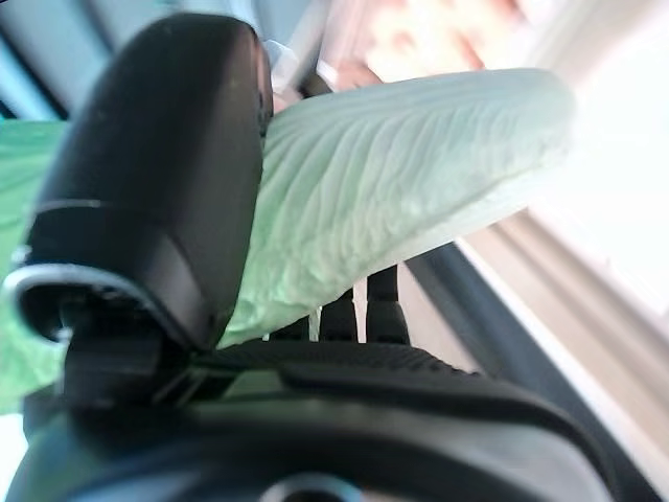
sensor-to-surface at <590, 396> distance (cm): 26
